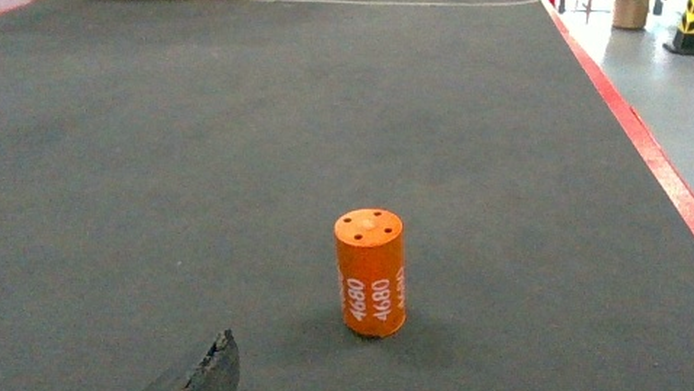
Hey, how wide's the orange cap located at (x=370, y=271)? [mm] 42
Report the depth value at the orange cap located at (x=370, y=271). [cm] 36.7
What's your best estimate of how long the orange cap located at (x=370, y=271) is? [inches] 3.5
